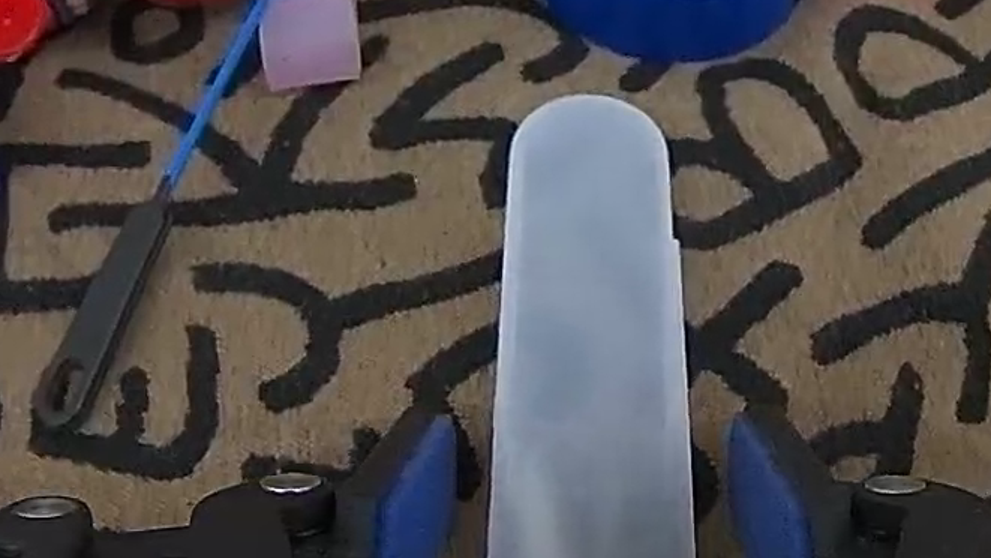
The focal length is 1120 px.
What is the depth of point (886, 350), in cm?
18.1
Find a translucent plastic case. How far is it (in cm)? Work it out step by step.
Pixel: (592, 356)
Opposite edges: (492, 422), (690, 422)
Apparent size = 690 - 492 = 198 px
Physical size ≈ 2.6 cm
Depth = focal length · physical size / apparent size = 1120 · 2.6 / 198 = 14.7 cm
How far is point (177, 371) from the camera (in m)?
0.170
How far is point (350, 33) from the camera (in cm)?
20.7
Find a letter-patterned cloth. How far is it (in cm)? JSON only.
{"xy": [927, 116], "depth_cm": 21.4}
